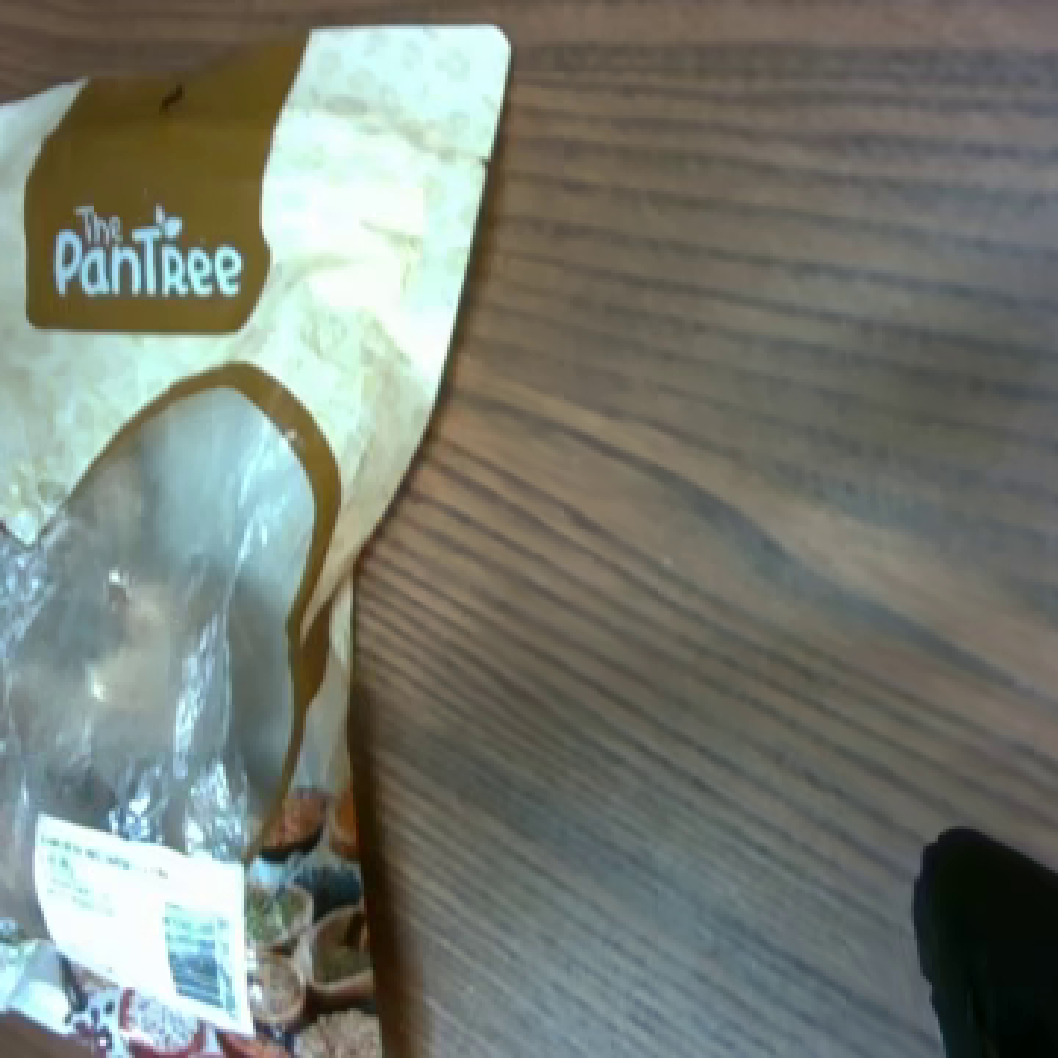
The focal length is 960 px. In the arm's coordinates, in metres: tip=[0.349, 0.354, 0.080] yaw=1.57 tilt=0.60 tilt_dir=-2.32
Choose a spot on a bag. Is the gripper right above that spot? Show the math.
Bag: pixel (207, 263)
Spot straight below the gripper: (677, 704)
Gap right in the image ≈ -0.095 m
Gap up in the image ≈ 0.085 m
Image right, in the arm's axes = (cos(yaw), sin(yaw)) = (cos(1.57), sin(1.57)) = (0.001, 1.000)
Image up, in the arm's axes = (-sin(yaw), cos(yaw)) = (-1.000, 0.001)
Move = gap right * image right + gap up * image up = -0.095 * (0.001, 1.000) + 0.085 * (-1.000, 0.001) = (-0.085, -0.095) m
Goal = tip + move = (0.349, 0.354) + (-0.085, -0.095) = (0.264, 0.259) m
Distance to move = sqrt((-0.085)^2 + (-0.095)^2) = 0.127 m
Lined up (within 0.02 m)? 0.127 >= 0.02, so no
